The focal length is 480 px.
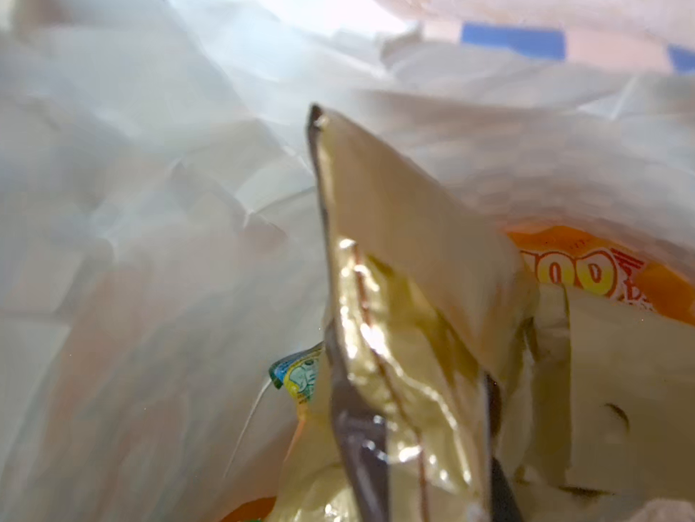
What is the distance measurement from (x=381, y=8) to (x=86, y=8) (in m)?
0.036

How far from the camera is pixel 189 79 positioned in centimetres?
7.7

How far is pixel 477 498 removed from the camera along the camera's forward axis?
0.063 meters

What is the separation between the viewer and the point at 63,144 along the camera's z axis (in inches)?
3.13

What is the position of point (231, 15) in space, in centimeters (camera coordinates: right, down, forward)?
(-1.4, -3.0, 6.3)

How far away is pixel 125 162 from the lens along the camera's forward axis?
90mm

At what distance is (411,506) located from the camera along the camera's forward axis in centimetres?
6.3

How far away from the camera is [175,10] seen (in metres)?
0.064

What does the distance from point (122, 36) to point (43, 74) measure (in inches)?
0.42

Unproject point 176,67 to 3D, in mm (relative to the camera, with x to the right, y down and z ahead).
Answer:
(-24, -27, 74)

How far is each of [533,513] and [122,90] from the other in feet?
0.404

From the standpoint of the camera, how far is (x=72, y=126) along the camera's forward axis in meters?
0.078

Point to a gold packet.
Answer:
(406,323)

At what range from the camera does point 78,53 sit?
0.067 metres
